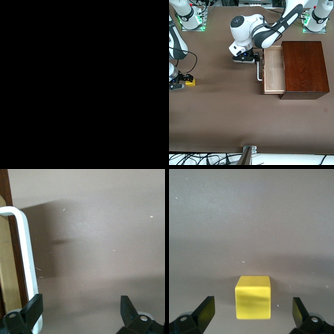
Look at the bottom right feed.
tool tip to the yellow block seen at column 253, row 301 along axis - 22 mm
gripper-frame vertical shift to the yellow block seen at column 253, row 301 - Down 12 mm
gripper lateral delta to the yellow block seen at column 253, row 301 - Left 4 mm
